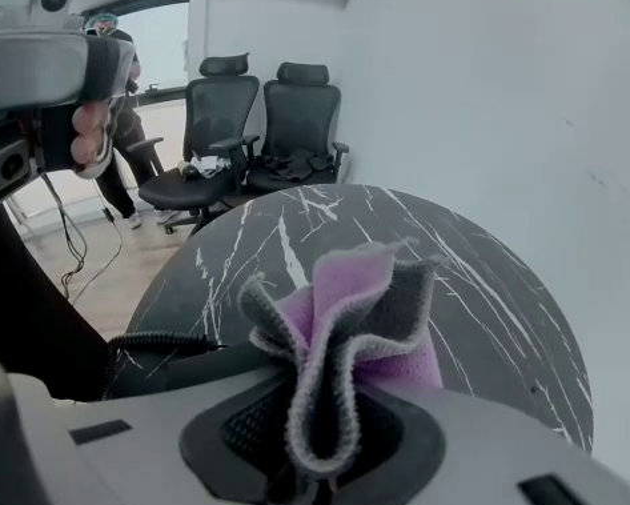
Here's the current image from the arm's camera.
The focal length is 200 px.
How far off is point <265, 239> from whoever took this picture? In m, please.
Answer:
I'd say 0.310 metres.
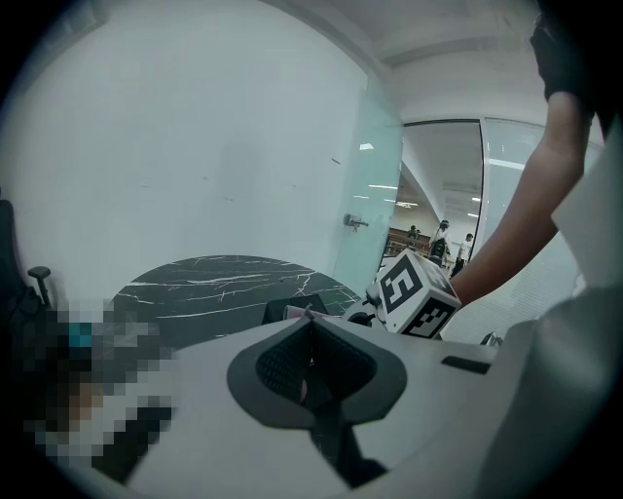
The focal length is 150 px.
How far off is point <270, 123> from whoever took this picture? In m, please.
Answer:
I'd say 0.644 metres.
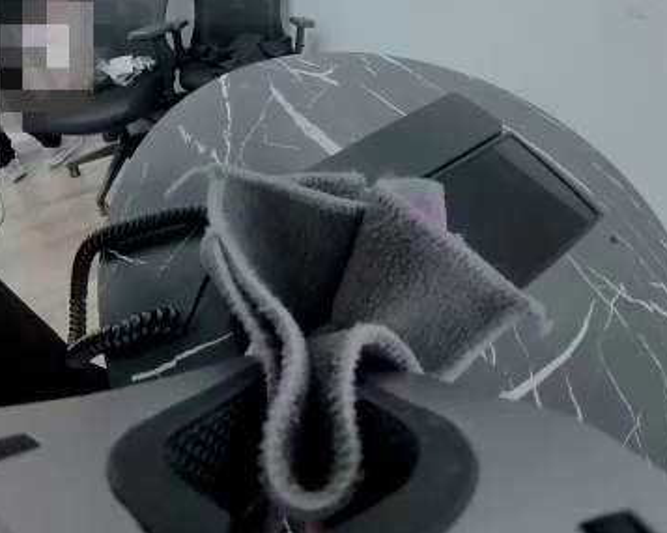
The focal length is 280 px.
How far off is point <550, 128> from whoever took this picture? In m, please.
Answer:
I'd say 0.442 metres.
